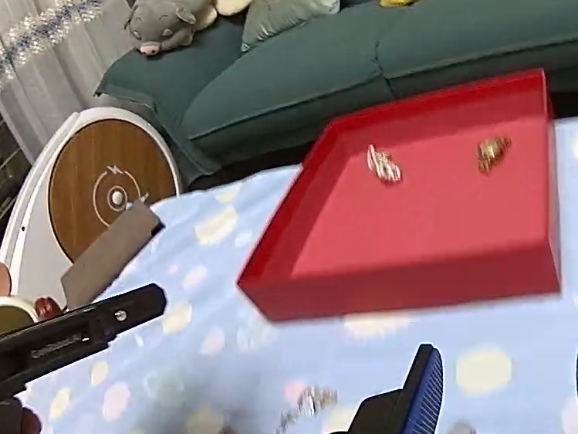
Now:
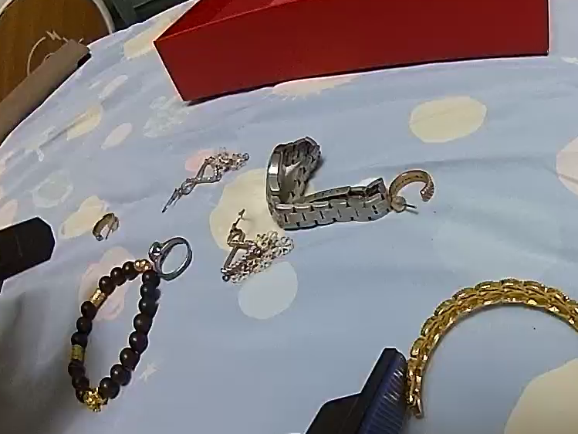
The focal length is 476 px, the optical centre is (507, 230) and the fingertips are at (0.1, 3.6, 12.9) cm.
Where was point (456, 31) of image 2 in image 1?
[485, 281]
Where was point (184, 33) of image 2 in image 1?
[262, 280]
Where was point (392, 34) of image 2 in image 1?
[433, 291]
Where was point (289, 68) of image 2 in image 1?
[355, 309]
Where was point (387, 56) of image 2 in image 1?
[433, 303]
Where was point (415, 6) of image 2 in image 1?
[448, 276]
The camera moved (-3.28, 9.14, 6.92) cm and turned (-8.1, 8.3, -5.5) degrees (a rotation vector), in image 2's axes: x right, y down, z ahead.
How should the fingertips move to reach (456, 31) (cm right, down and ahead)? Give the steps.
Same point in image 1: (485, 281)
Lens distortion: too large to triangulate
Estimated depth ≈ 22.6 cm
Right of the camera ≈ -2.6 cm
Down from the camera ≈ -10.1 cm
Offset = (right, down, depth) − fingertips = (-2.6, -10.1, 22.6) − (0.1, 3.6, 12.9) = (-2.7, -13.7, 9.7) cm
Between the fingers? no
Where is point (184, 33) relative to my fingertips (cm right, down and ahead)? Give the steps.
Same point in image 1: (262, 280)
Lens distortion: too large to triangulate
Estimated depth ≈ 21.4 cm
Right of the camera ≈ -19.0 cm
Down from the camera ≈ -11.6 cm
Offset = (right, down, depth) − fingertips = (-19.0, -11.6, 21.4) − (0.1, 3.6, 12.9) = (-19.1, -15.2, 8.5) cm
Between the fingers? no
